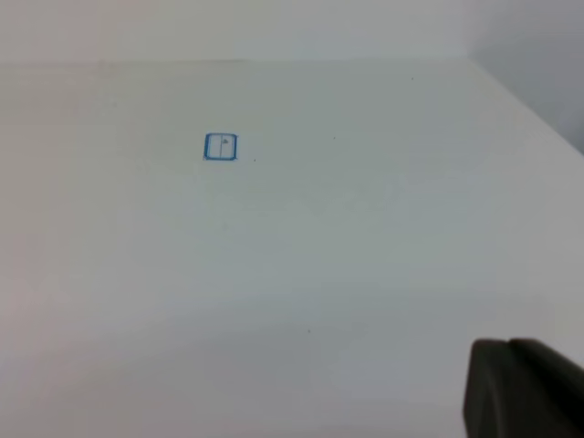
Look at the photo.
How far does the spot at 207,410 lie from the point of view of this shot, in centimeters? About 23.7 centimeters from the camera.
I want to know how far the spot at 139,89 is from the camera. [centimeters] The spot at 139,89 sits about 46.0 centimeters away.
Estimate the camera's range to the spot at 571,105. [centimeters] Close to 60.8 centimeters.
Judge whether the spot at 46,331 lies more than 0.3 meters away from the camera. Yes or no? No.
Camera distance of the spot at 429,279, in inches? It's roughly 12.3 inches from the lens.
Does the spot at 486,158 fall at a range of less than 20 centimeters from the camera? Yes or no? No.
